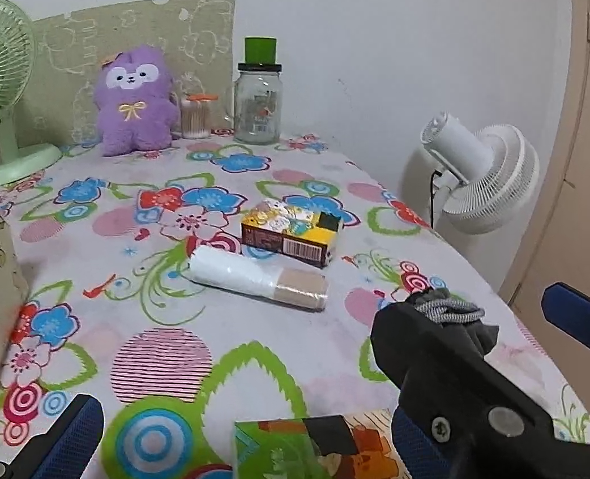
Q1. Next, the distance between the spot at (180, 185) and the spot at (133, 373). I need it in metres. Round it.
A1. Straight line: 0.27 metres.

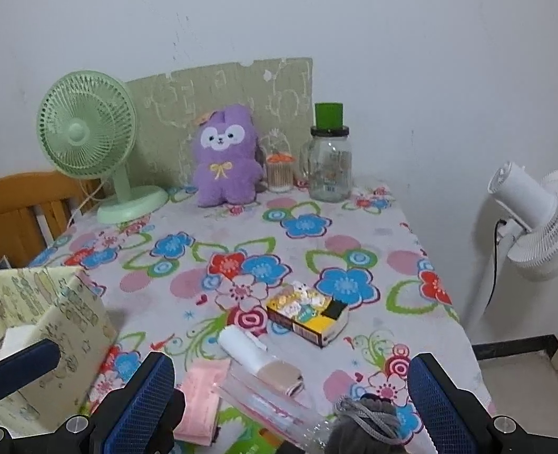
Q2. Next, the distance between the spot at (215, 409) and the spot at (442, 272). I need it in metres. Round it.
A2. Straight line: 0.81 metres.

